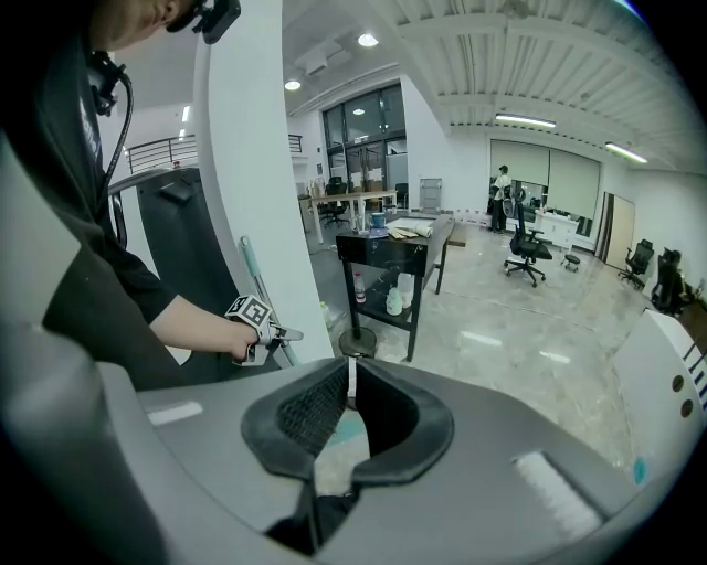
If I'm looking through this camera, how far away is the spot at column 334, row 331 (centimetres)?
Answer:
120.5 centimetres
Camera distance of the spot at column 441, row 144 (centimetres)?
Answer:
368.6 centimetres
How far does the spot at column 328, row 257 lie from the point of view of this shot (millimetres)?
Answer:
2289 millimetres
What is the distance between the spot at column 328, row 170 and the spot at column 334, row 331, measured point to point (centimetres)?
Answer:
720.2 centimetres
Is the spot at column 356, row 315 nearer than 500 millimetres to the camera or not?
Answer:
No
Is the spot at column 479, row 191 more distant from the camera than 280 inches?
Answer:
No
